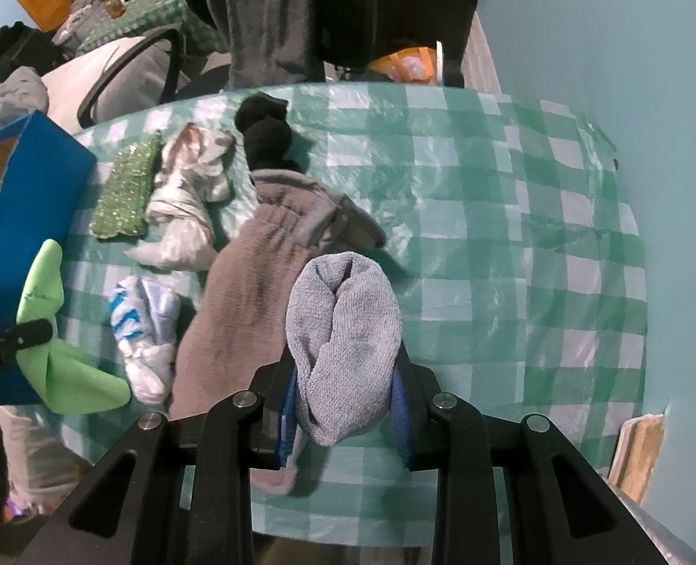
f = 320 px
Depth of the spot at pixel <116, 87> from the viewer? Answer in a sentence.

Seen from the camera, the spot at pixel <116, 87> lies at a depth of 0.707 meters.

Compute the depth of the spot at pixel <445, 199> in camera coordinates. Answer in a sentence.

From where the picture was taken, the spot at pixel <445, 199> is about 0.224 meters away.

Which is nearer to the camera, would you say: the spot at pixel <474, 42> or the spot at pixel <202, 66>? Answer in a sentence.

Comparing the spot at pixel <474, 42> with the spot at pixel <202, 66>, the nearer to the camera is the spot at pixel <474, 42>.

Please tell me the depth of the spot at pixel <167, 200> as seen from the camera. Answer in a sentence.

Along the camera's viewing axis, the spot at pixel <167, 200> is 0.199 meters out.

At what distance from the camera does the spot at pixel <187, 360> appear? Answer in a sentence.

The distance from the camera to the spot at pixel <187, 360> is 0.180 meters.

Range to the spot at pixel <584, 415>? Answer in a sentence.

The distance between the lens and the spot at pixel <584, 415> is 0.179 meters.

